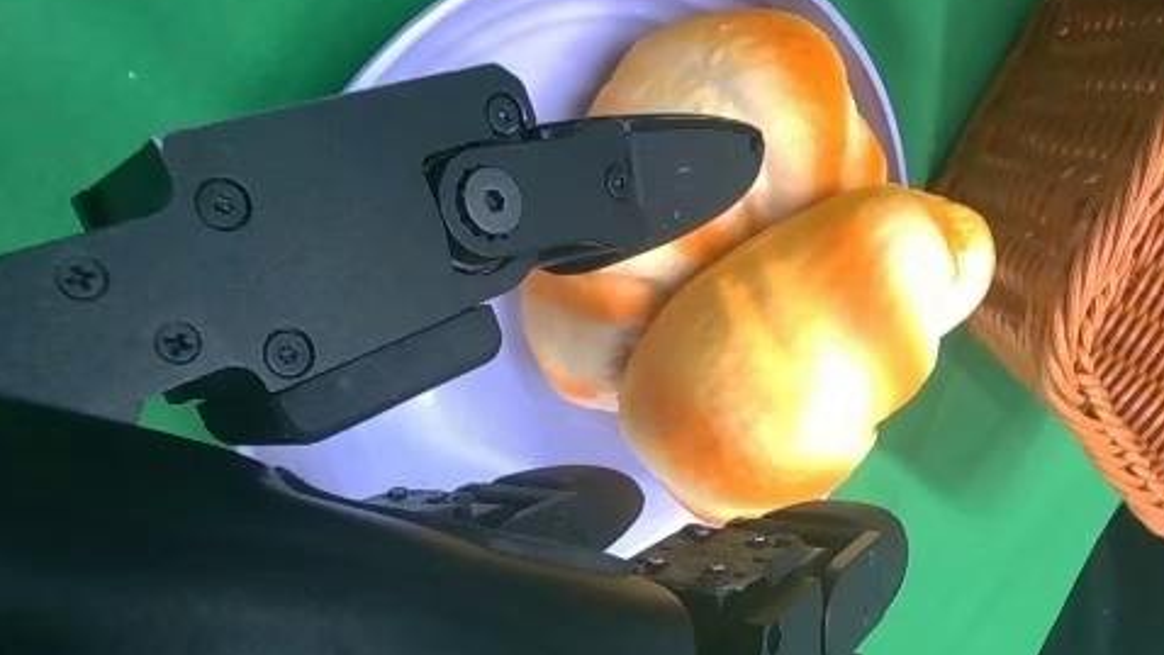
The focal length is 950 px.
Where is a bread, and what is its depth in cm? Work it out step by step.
Location: (760, 381)
Opposite edges: (728, 257), (886, 415)
Apparent size = sqrt((886 - 728)^2 + (415 - 257)^2) = 223 px
Real size: about 5.0 cm
Depth = focal length * real size / apparent size = 950 * 5.0 / 223 = 21.3 cm
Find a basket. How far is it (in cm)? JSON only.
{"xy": [1128, 196], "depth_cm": 24.8}
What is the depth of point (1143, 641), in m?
0.788
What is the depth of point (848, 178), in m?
0.214
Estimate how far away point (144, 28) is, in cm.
16.9
